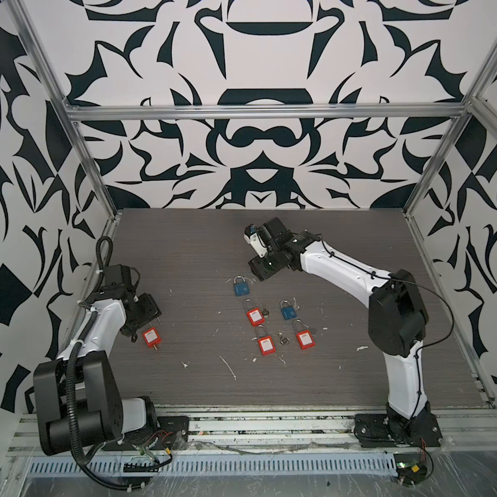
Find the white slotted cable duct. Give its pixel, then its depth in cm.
(361, 464), 71.7 cm
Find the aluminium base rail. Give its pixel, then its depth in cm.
(404, 431), 65.4 cm
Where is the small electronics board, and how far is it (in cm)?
(410, 465), 72.2 cm
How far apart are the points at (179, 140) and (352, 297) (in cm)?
77.7
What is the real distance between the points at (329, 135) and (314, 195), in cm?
25.8
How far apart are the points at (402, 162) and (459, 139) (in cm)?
17.7
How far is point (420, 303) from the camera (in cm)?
55.6
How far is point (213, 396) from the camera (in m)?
0.81
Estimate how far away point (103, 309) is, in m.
0.58
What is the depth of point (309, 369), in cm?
85.7
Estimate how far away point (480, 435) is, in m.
0.76
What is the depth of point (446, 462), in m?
0.72
